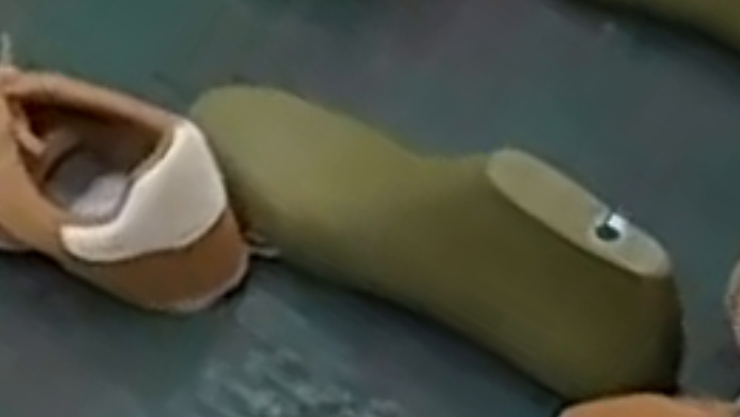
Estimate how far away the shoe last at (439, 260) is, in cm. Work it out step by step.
Edges: (191, 106), (684, 348)
True span ≈ 24.3 cm
Apparent span = √((684 − 191)² + (348 − 106)²) = 549 px
Focal length ≈ 1890 px
Depth = focal length × true span ÷ apparent span = 1890 × 24.3 ÷ 549 = 83.7 cm
